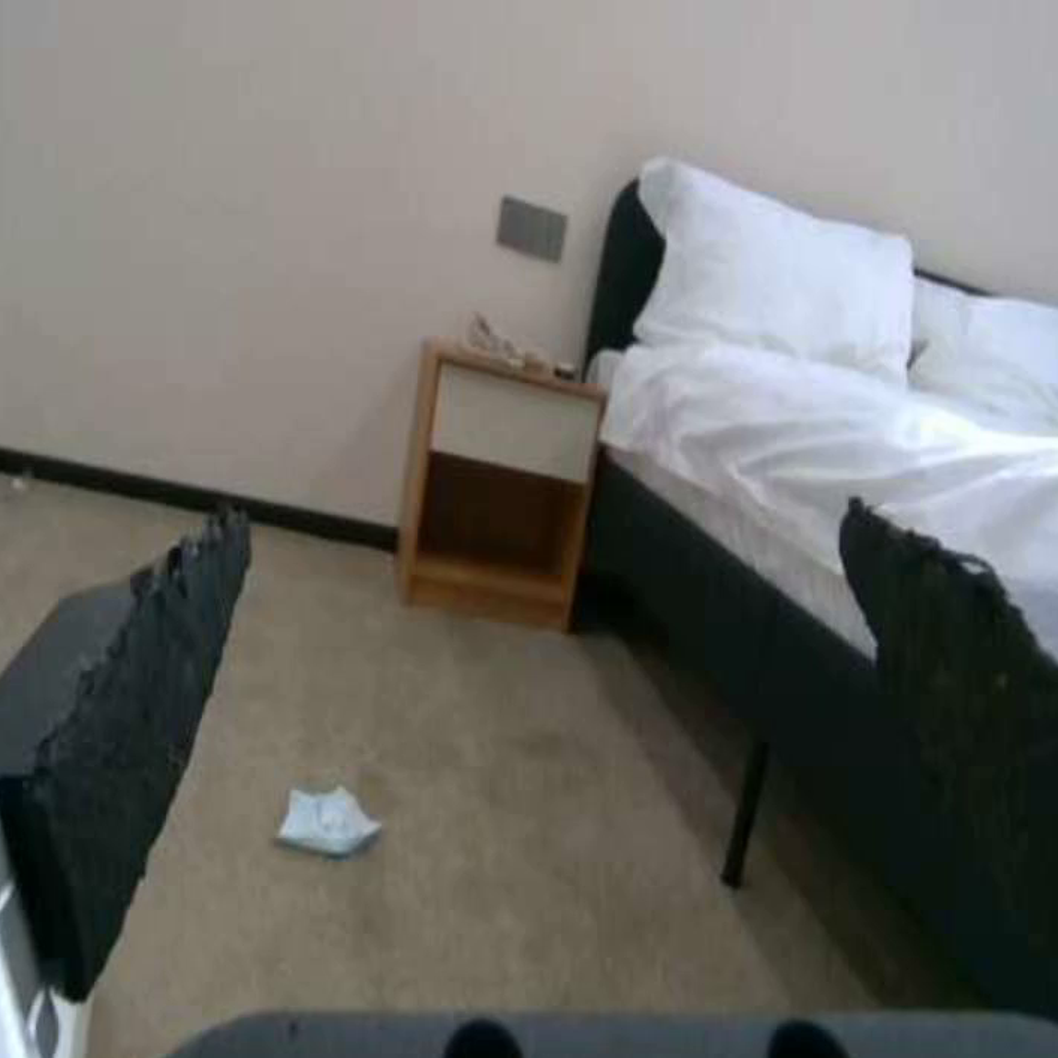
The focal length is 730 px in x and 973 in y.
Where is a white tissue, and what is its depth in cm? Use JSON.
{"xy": [326, 825], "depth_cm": 93.7}
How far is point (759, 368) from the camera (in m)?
1.199
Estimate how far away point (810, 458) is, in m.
0.939
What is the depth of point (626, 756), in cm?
130.1
